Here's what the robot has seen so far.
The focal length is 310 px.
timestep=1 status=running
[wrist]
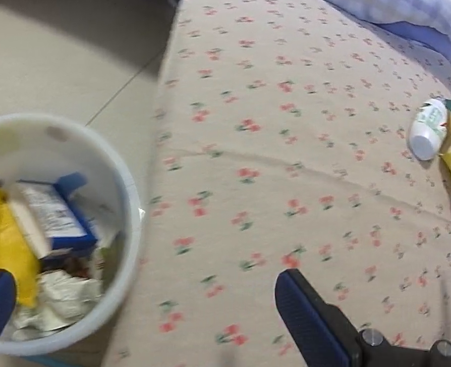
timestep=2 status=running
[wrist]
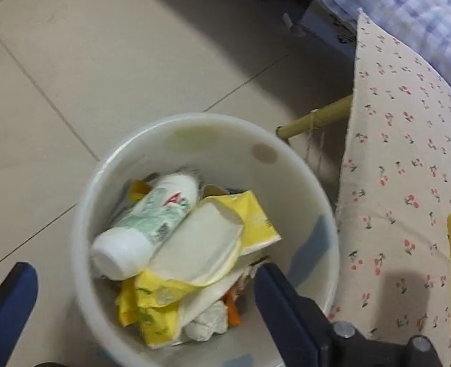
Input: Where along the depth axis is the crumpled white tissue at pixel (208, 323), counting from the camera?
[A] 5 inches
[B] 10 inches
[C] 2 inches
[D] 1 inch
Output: B
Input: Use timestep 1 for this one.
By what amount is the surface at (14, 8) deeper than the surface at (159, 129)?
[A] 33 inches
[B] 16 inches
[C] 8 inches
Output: B
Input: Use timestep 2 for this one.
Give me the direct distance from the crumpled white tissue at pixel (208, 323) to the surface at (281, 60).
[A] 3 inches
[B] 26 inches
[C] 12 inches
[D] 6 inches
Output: B
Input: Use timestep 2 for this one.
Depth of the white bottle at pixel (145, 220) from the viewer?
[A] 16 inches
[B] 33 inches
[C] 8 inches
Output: C
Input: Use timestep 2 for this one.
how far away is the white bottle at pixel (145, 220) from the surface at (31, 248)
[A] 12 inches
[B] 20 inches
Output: A
